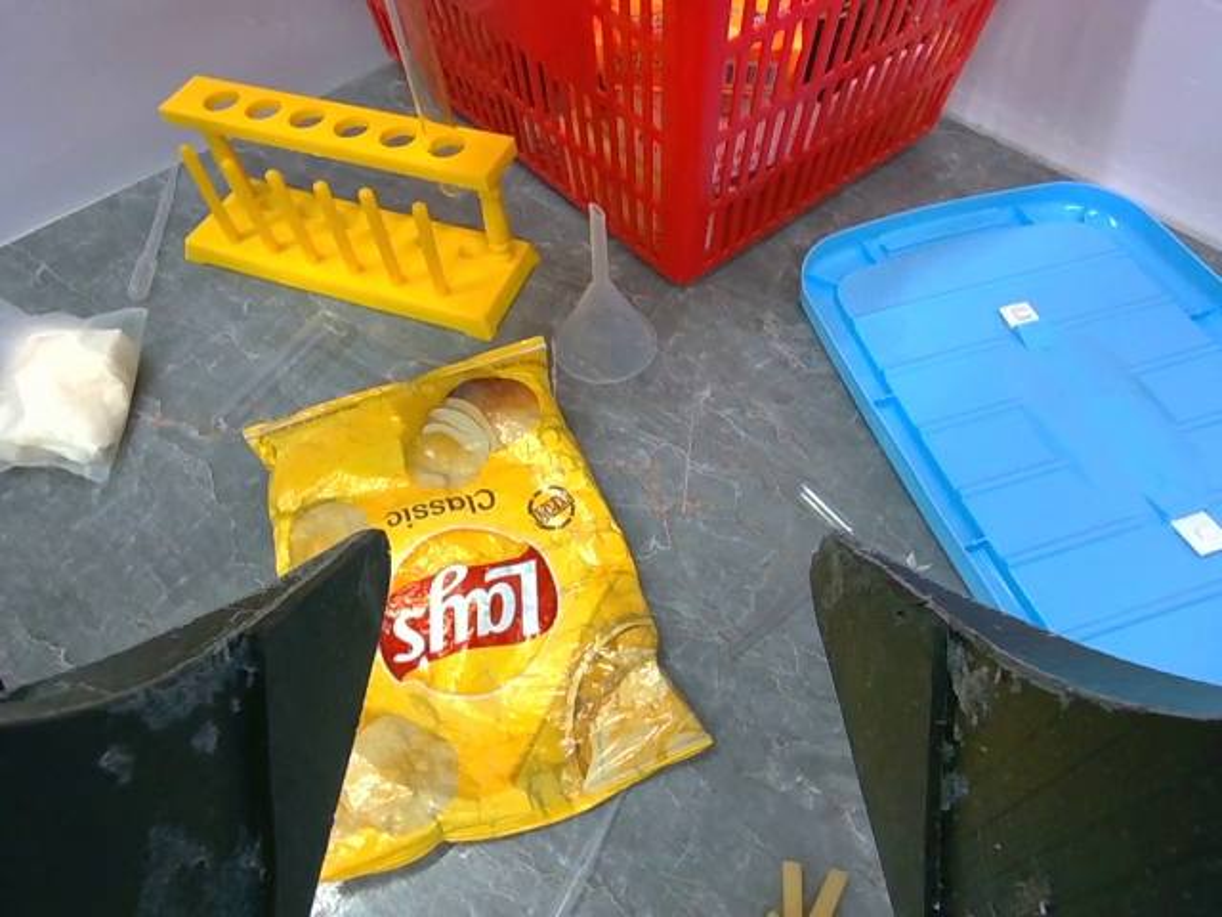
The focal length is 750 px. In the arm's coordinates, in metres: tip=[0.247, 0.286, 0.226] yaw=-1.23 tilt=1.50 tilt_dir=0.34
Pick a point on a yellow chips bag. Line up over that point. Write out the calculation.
Yellow chips bag: pixel (520, 702)
Going straight down, the gripper lands at: (620, 780)
Error right in the image ≈ -0.044 m
Error up in the image ≈ 0.035 m
Image right, in the arm's axes = (cos(yaw), sin(yaw)) = (cos(-1.23), sin(-1.23)) = (0.334, -0.942)
Image up, in the arm's axes = (-sin(yaw), cos(yaw)) = (0.942, 0.334)
Move = error right · image right + error up · image up = -0.044 · (0.334, -0.942) + 0.035 · (0.942, 0.334) = (0.018, 0.053) m
Target = tip + move = (0.247, 0.286) + (0.018, 0.053) = (0.265, 0.339) m
Length of the move = √(0.018² + 0.053²) = 0.056 m
Lined up already (within 0.02 m)? 0.056 ≥ 0.02, so no
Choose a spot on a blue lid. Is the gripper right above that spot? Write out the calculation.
Blue lid: pixel (1020, 339)
Going straight down, the gripper lands at: (620, 780)
Error right in the image ≈ 0.241 m
Error up in the image ≈ 0.238 m
Image right, in the arm's axes = (cos(yaw), sin(yaw)) = (cos(-1.23), sin(-1.23)) = (0.334, -0.942)
Image up, in the arm's axes = (-sin(yaw), cos(yaw)) = (0.942, 0.334)
Move = error right · image right + error up · image up = 0.241 · (0.334, -0.942) + 0.238 · (0.942, 0.334) = (0.305, -0.148) m
Target = tip + move = (0.247, 0.286) + (0.305, -0.148) = (0.552, 0.138) m
Length of the move = √(0.305² + (-0.148)²) = 0.339 m
Lined up (within 0.02 m)? 0.339 ≥ 0.02, so no
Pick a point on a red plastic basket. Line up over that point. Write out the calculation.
Red plastic basket: pixel (638, 104)
Going straight down, the gripper lands at: (620, 780)
Error right in the image ≈ 0.019 m
Error up in the image ≈ 0.300 m
Image right, in the arm's axes = (cos(yaw), sin(yaw)) = (cos(-1.23), sin(-1.23)) = (0.334, -0.942)
Image up, in the arm's axes = (-sin(yaw), cos(yaw)) = (0.942, 0.334)
Move = error right · image right + error up · image up = 0.019 · (0.334, -0.942) + 0.300 · (0.942, 0.334) = (0.289, 0.082) m
Target = tip + move = (0.247, 0.286) + (0.289, 0.082) = (0.536, 0.368) m
Length of the move = √(0.289² + 0.082²) = 0.300 m
Lined up already (within 0.02 m)? 0.300 ≥ 0.02, so no
